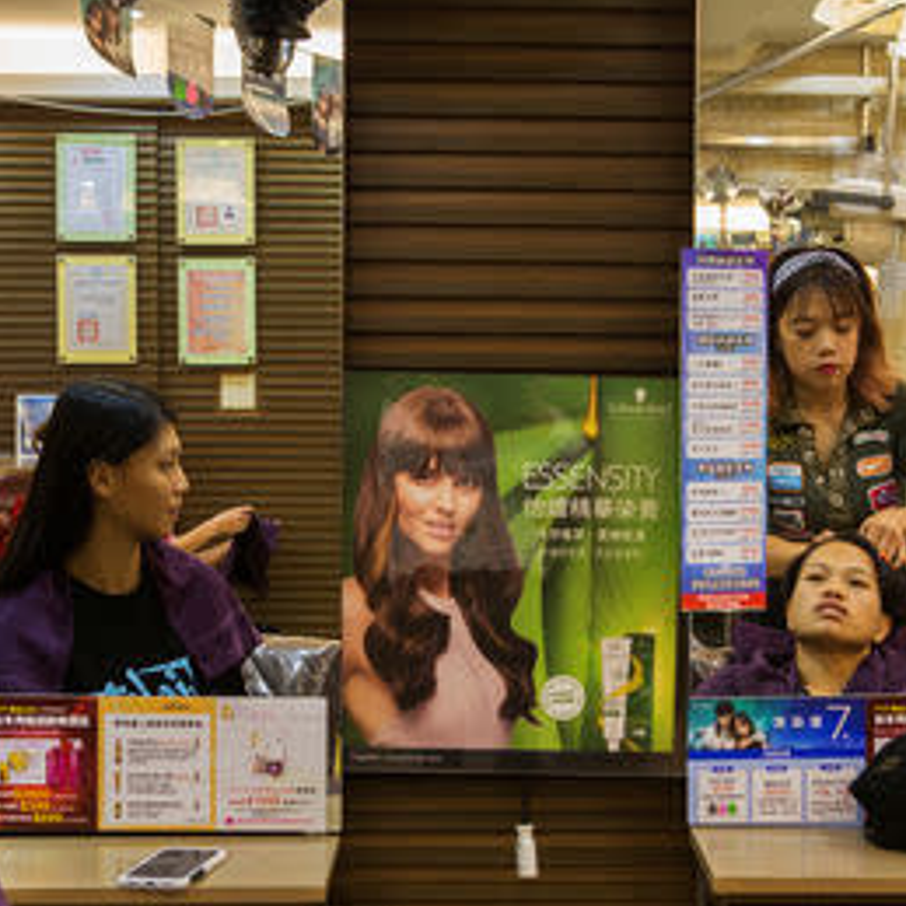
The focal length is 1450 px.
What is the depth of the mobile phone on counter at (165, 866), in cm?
248.0
